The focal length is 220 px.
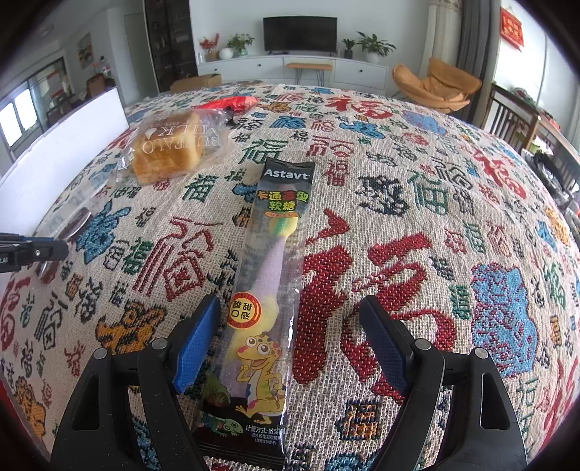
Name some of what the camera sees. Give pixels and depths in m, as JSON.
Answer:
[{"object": "yellow cartoon lizard", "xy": [261, 368], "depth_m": 0.087}]

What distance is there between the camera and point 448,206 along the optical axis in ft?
0.542

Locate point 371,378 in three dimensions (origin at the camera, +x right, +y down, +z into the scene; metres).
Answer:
(0.043, 0.070, 0.091)

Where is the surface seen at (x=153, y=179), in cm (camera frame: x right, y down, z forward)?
(-13.0, -6.0, 18.6)

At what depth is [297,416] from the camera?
0.267 feet

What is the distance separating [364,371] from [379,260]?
7.1 centimetres

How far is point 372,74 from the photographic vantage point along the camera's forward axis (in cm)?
184.9

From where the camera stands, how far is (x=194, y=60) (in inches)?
81.80

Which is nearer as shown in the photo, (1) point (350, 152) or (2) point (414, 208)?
(2) point (414, 208)

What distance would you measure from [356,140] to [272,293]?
8.15 inches

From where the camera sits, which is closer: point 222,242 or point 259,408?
point 259,408

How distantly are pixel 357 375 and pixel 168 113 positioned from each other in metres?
0.278

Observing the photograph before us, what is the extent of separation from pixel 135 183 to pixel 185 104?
0.289m

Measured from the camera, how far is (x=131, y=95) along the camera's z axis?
269.6 cm

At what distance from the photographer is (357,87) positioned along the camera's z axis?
2.002m

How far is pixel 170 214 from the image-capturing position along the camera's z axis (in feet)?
0.541

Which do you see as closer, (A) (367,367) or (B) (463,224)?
(A) (367,367)

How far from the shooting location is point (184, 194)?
180 mm
